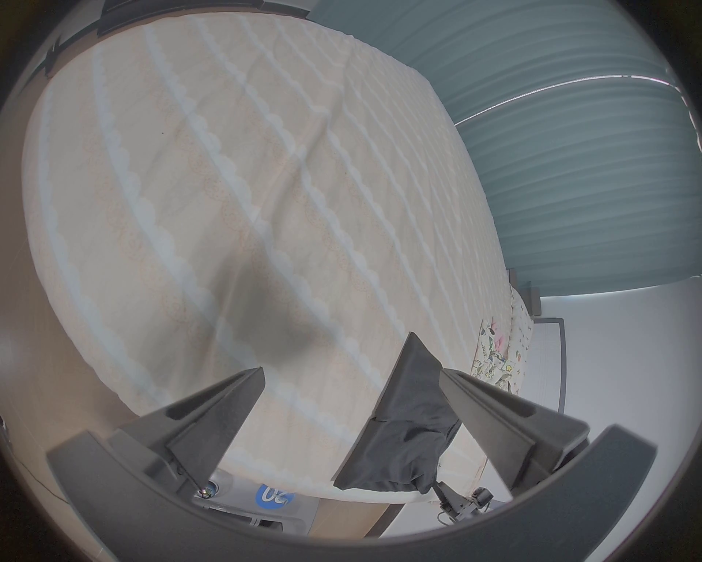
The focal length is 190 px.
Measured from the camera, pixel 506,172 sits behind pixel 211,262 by 0.865 metres.
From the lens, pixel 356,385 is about 0.197 metres away.
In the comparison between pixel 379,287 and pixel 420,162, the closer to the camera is pixel 379,287.
